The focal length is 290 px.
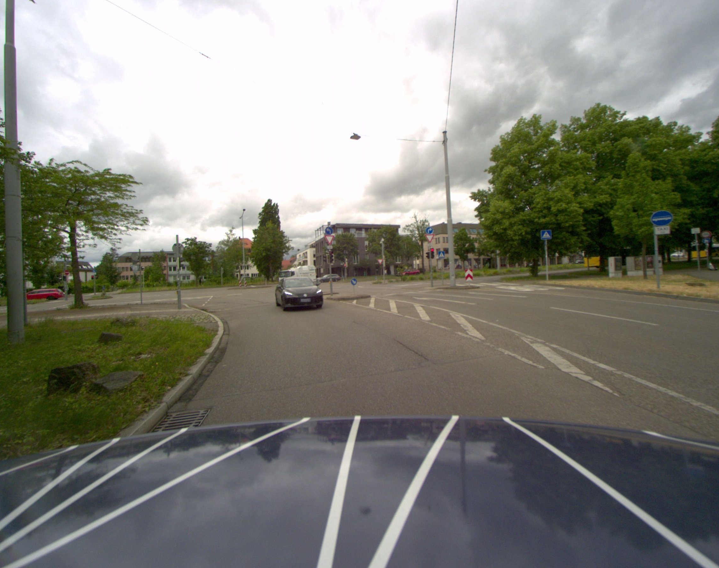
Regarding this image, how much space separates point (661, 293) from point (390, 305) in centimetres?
1021

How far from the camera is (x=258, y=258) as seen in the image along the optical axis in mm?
54787

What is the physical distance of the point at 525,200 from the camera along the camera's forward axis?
75.9 feet

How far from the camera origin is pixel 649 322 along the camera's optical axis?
23.5ft

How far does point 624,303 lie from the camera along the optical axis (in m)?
10.2

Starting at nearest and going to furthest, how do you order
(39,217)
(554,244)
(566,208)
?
(39,217), (566,208), (554,244)

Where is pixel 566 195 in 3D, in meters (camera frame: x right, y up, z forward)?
(15.13, 6.49, 20.88)

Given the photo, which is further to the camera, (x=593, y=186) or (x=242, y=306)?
(x=593, y=186)

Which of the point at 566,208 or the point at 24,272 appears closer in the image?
the point at 24,272

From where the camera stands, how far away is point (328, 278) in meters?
53.6

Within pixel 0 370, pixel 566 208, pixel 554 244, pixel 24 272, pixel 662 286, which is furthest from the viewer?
pixel 554 244

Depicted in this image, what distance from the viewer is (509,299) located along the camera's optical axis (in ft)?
42.8

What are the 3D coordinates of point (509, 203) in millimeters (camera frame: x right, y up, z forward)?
(12400, 6715, 23646)

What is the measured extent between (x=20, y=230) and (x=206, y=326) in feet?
17.4

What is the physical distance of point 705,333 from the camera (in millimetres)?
6037

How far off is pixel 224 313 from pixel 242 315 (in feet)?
5.93

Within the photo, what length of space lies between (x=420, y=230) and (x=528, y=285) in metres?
36.2

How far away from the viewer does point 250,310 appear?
49.7 feet

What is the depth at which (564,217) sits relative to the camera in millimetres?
21030

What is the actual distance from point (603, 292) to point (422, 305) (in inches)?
321

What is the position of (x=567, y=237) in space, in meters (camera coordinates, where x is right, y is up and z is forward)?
(16.09, 3.60, 22.29)

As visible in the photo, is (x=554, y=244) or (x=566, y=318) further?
(x=554, y=244)

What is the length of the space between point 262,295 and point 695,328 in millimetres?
27505
